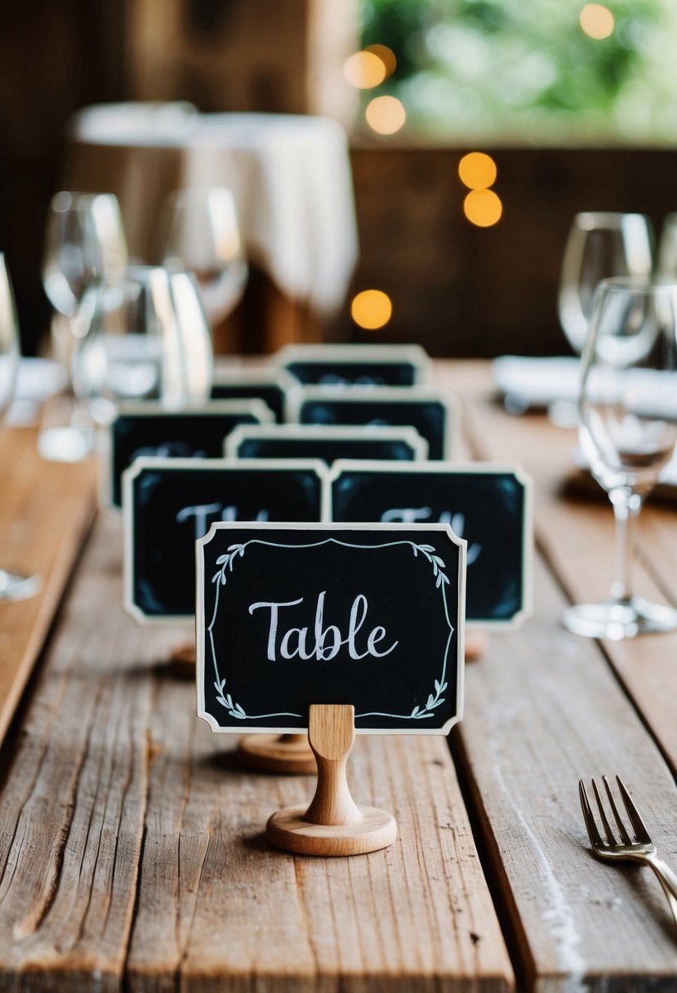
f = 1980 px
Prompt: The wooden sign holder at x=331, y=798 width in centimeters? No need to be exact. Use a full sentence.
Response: Measured across, the wooden sign holder at x=331, y=798 comes to 5 cm.

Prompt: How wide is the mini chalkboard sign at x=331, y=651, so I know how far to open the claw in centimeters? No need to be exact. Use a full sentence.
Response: The true width of the mini chalkboard sign at x=331, y=651 is 11 cm.

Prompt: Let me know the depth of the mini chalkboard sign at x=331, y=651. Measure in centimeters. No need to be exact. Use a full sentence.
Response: From the viewpoint of this photo, the mini chalkboard sign at x=331, y=651 is 79 cm away.

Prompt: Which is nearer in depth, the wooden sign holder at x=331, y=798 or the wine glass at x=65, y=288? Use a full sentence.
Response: Of the wooden sign holder at x=331, y=798 and the wine glass at x=65, y=288, the one in front from the camera's view is the wooden sign holder.

